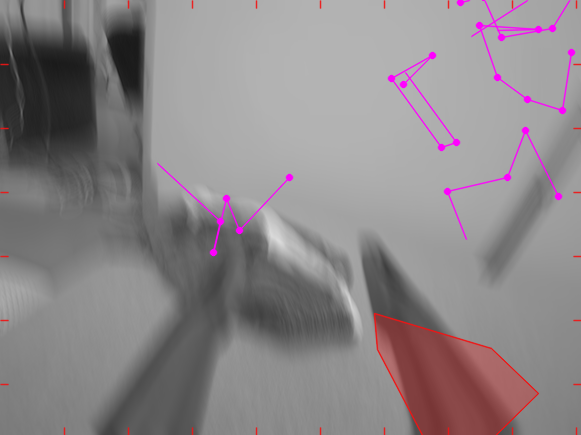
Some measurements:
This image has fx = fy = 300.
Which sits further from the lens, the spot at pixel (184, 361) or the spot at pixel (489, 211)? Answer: the spot at pixel (489, 211)
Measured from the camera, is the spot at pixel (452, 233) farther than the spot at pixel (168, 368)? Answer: yes
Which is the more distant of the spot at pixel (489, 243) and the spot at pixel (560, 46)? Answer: the spot at pixel (489, 243)
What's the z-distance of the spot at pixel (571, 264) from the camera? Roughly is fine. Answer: 71 centimeters
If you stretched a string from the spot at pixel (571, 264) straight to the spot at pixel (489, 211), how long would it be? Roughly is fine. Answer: 27 centimeters
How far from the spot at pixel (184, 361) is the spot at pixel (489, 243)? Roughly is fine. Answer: 86 centimeters
